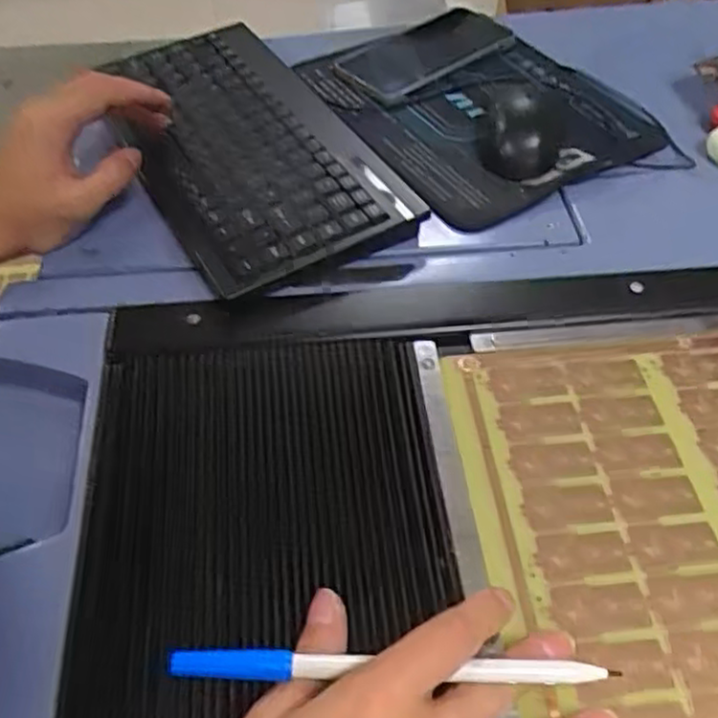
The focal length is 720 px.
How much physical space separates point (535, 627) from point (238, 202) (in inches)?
12.13

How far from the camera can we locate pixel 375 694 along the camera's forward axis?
0.26m

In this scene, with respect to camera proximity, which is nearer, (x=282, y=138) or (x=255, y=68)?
(x=282, y=138)

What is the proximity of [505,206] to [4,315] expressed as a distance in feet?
1.10

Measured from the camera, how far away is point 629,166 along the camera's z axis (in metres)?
0.54

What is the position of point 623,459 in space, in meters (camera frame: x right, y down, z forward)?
(0.141, 0.054, 0.380)

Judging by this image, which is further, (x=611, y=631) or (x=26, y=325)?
(x=26, y=325)

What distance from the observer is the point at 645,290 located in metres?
0.46

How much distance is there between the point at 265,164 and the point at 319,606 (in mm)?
306

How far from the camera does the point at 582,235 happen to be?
1.603ft

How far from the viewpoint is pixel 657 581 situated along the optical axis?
0.34m

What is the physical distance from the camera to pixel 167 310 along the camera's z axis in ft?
1.44

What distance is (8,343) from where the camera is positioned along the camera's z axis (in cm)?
41.8

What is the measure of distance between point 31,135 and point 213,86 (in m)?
0.16

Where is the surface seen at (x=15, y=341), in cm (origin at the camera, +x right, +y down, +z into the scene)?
(-20.0, -1.0, 41.8)

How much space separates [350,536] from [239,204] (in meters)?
0.23

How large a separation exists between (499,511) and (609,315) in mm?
156

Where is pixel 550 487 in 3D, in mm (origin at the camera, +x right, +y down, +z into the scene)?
(99, 66, 368)

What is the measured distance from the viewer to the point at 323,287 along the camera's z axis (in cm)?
45.0

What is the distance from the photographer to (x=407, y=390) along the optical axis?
40.5 cm

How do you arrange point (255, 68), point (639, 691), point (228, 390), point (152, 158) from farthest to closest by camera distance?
point (255, 68) > point (152, 158) > point (228, 390) > point (639, 691)

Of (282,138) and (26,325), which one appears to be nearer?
(26,325)

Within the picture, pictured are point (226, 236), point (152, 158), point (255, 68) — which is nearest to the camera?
point (226, 236)
